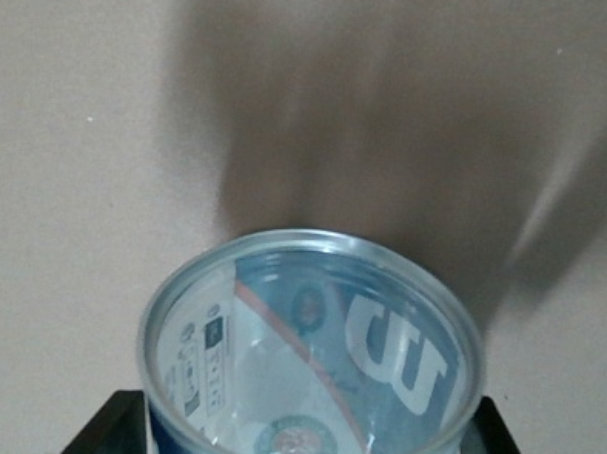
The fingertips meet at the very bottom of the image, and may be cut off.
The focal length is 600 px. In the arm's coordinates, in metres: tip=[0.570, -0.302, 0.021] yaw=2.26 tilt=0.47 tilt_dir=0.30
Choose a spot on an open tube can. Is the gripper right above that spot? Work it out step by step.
Open tube can: at (305, 411)
Where the gripper would land: (309, 414)
Gap right in the picture ≈ -0.001 m
Gap up in the picture ≈ 0.001 m
Picture right, in the arm's axes = (cos(yaw), sin(yaw)) = (cos(2.26), sin(2.26)) = (-0.636, 0.772)
Picture up, in the arm's axes = (-sin(yaw), cos(yaw)) = (-0.772, -0.636)
Move = gap right × picture right + gap up × picture up = -0.001 × (-0.636, 0.772) + 0.001 × (-0.772, -0.636) = (0.000, -0.001) m
Target = tip + move = (0.570, -0.302) + (0.000, -0.001) = (0.570, -0.303) m
Distance to move = √(0.000² + (-0.001)²) = 0.001 m
Lined up (within 0.02 m)? 0.001 < 0.02, so yes
